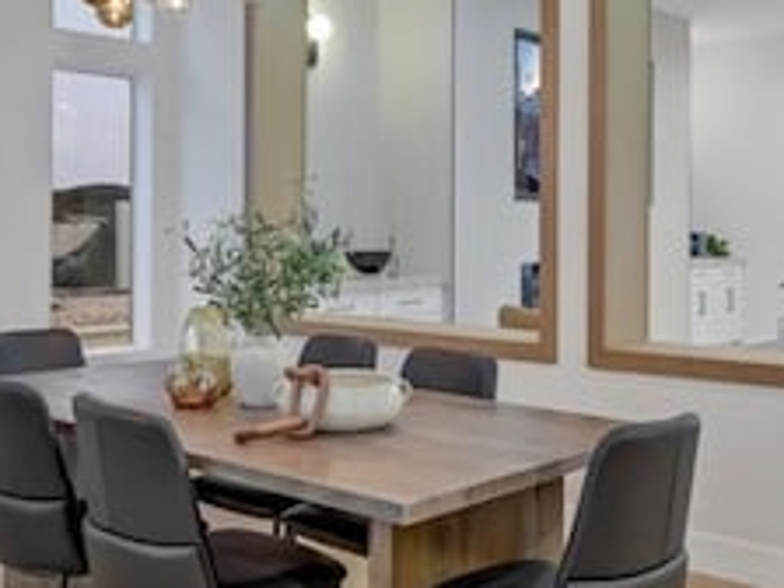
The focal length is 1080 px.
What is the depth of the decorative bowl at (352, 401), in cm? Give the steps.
Edge pixels: (282, 399), (406, 399)
True span: about 30.8 cm
Span in pixels = 406 - 282 = 124 px
Distance = focal length * true span / span in pixels = 1080 * 30.8 / 124 = 268.3 cm
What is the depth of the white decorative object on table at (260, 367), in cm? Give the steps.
Edge pixels: (260, 336), (260, 409)
True span: about 19.9 cm
Span in pixels = 409 - 336 = 73 px
Distance = focal length * true span / span in pixels = 1080 * 19.9 / 73 = 294.4 cm
